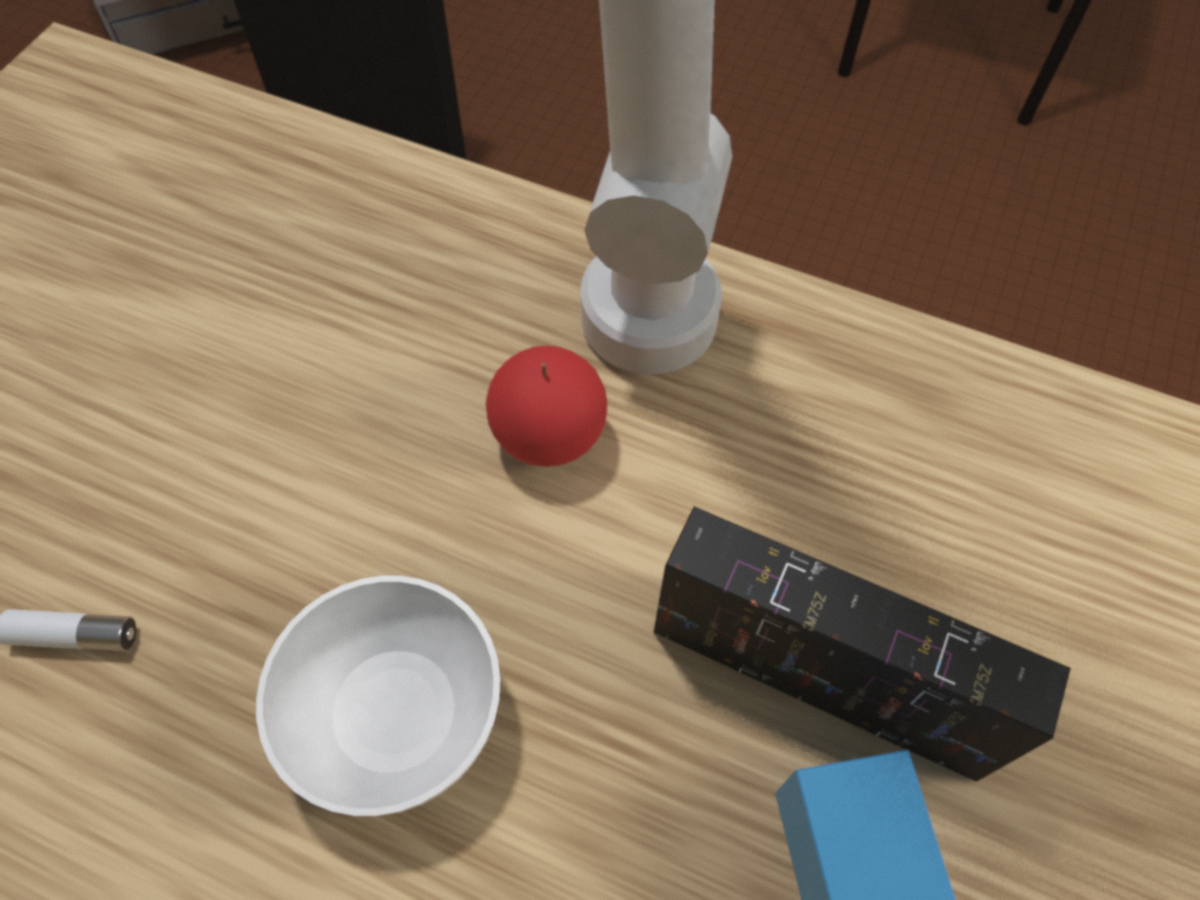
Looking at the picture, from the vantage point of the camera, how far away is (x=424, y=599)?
19.81 inches

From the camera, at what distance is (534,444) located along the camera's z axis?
1.753ft

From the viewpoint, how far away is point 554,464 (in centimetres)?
55.2

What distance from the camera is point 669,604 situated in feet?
1.59

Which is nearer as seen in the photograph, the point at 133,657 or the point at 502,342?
the point at 133,657

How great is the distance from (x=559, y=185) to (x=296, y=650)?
1.56 metres

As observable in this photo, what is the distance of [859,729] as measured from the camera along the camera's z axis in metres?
0.51

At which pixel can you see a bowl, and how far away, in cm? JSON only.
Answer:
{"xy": [378, 696], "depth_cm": 50.7}

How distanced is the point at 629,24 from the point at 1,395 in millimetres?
443

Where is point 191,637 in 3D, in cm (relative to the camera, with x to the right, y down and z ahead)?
(-21.8, 10.0, 52.5)

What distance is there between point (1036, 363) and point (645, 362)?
247mm

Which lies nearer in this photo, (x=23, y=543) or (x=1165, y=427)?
(x=23, y=543)

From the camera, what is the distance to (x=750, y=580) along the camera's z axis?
1.452 feet

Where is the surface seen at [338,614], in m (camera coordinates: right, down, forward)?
(-0.133, 0.084, 0.502)

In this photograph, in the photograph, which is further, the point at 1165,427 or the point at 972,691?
the point at 1165,427

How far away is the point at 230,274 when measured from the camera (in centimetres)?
64.6

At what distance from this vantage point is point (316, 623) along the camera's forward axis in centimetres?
49.5

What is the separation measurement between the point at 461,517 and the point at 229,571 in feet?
0.43
